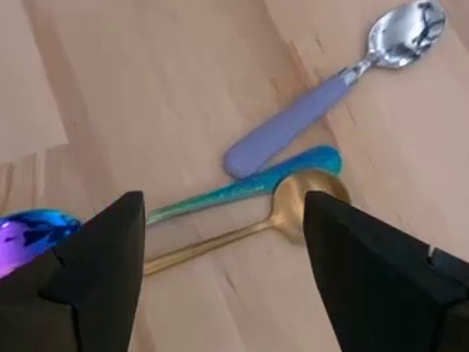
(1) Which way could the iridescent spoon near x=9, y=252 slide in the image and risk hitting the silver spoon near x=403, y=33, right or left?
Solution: right
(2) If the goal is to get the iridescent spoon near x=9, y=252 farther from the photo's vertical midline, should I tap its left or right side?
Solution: right
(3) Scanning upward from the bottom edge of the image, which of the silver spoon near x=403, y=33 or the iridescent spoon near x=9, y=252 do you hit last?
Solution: the silver spoon
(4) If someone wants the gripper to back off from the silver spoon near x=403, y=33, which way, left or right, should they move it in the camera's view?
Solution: left
